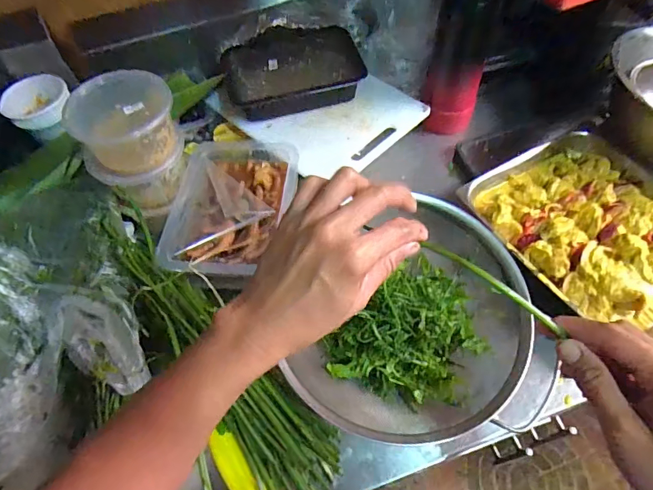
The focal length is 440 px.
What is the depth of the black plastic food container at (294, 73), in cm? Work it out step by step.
Opposite edges: (223, 83), (359, 53)
Real span ≈ 20.7 cm
Apparent span = √((359 − 223)² + (83 − 53)²) = 139 px
Distance = focal length × real span ÷ apparent span = 440 × 20.7 ÷ 139 = 65.5 cm
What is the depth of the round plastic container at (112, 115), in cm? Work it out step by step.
Opposite edges: (61, 122), (174, 122)
Real span ≈ 13.4 cm
Apparent span = 174 − 61 = 113 px
Distance = focal length × real span ÷ apparent span = 440 × 13.4 ÷ 113 = 52.2 cm
